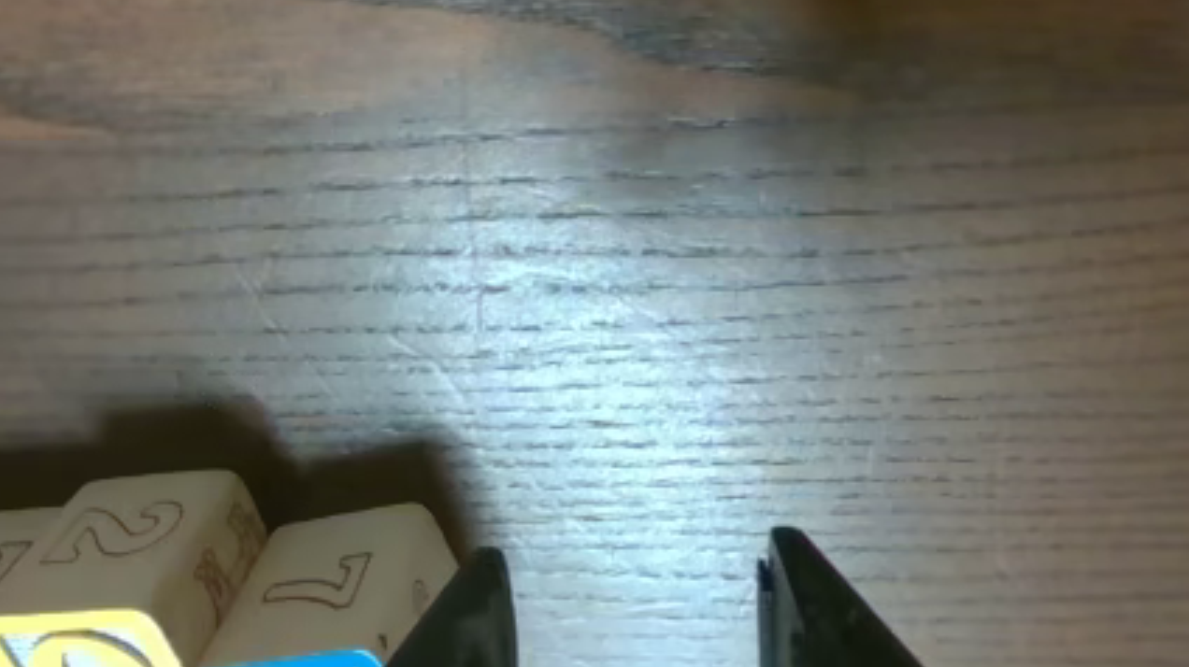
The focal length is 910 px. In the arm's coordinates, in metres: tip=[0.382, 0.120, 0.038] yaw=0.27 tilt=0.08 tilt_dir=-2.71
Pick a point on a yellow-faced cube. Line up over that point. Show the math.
Yellow-faced cube: at (96, 626)
Spot straight below the gripper: (639, 378)
Error right in the image ≈ -0.075 m
Error up in the image ≈ -0.029 m
Image right, in the arm's axes = (cos(yaw), sin(yaw)) = (cos(0.27), sin(0.27)) = (0.964, 0.267)
Image up, in the arm's axes = (-sin(yaw), cos(yaw)) = (-0.267, 0.964)
Move = error right · image right + error up · image up = -0.075 · (0.964, 0.267) + (-0.029) · (-0.267, 0.964) = (-0.065, -0.048) m
Goal = tip + move = (0.382, 0.120) + (-0.065, -0.048) = (0.317, 0.072) m
Distance to move = √((-0.065)² + (-0.048)²) = 0.081 m
Lined up before moving (within 0.02 m)? 0.081 ≥ 0.02, so no
